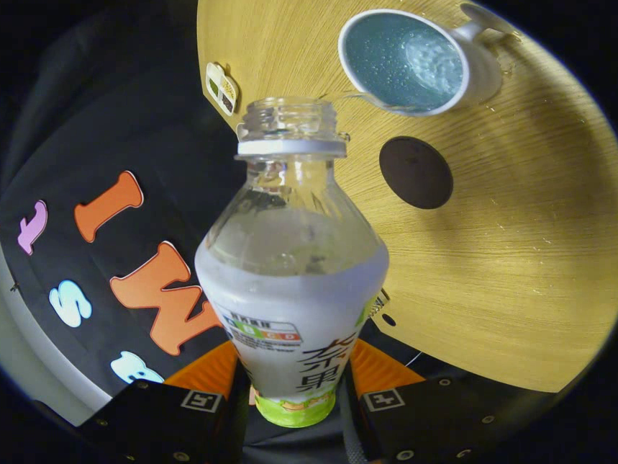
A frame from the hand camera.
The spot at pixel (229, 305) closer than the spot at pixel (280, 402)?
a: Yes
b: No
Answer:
a
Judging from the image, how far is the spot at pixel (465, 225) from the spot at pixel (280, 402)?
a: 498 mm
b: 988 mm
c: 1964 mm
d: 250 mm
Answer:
d
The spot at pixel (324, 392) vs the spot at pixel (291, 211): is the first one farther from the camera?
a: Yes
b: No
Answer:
a
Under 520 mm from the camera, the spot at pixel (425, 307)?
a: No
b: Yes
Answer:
b
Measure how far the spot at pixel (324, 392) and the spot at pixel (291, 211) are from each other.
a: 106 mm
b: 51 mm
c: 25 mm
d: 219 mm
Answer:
a
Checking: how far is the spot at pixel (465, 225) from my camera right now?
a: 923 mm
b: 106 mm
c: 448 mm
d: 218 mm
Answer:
d
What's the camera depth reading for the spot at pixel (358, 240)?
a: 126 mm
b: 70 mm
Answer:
b
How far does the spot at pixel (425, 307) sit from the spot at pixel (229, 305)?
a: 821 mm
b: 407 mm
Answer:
b
